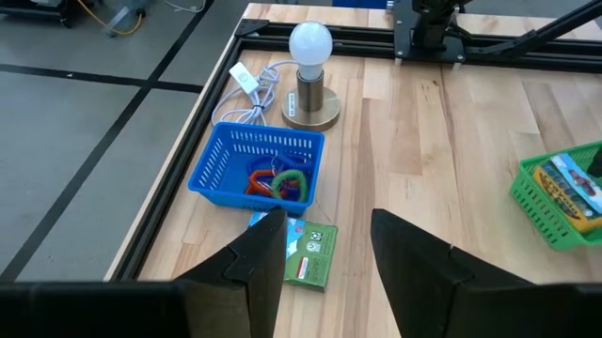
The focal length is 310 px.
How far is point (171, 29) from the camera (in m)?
2.190
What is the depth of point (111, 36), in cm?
216.5
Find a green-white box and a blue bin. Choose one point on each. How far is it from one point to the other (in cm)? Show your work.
Green-white box: pixel (310, 236), depth ≈ 35.7 cm
Blue bin: pixel (239, 142), depth ≈ 44.3 cm
Difference in the image plane ≈ 15.6 cm
Depth difference = 44.3 − 35.7 = 8.6 cm
Straight-line distance = √(difference in the image plane² + depth difference²) = √(15.6² + 8.6²) = 17.8 cm
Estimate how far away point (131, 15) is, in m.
2.296
